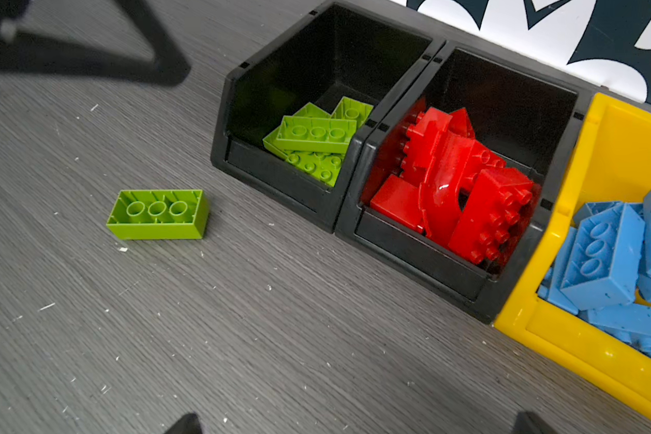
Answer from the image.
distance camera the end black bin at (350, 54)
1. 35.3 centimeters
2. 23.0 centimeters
1.
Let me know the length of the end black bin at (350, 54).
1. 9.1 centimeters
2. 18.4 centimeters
2.
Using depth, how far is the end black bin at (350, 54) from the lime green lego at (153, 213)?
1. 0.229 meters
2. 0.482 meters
1.
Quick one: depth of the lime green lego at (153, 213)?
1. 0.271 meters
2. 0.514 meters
1.
